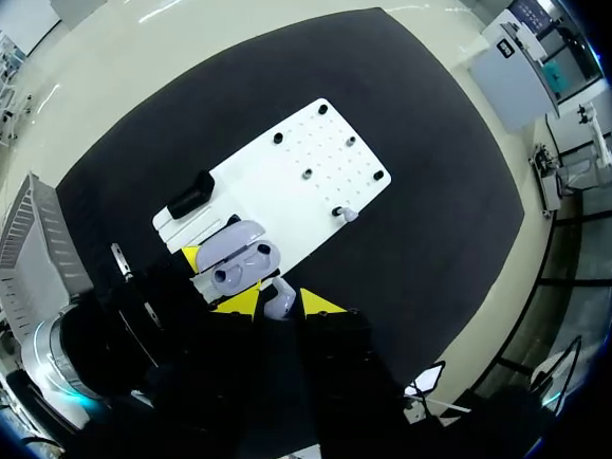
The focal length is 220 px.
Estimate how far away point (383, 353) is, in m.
0.266
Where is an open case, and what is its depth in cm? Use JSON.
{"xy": [234, 261], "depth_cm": 13.5}
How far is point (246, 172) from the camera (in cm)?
27.5
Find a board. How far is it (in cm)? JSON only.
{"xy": [300, 171], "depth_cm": 28.1}
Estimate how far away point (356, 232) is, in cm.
28.3
